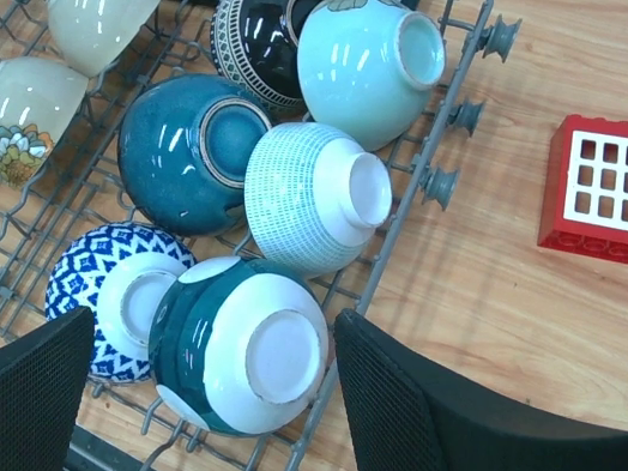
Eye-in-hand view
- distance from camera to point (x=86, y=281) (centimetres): 30.1
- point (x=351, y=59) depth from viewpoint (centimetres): 36.4
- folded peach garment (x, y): not in frame
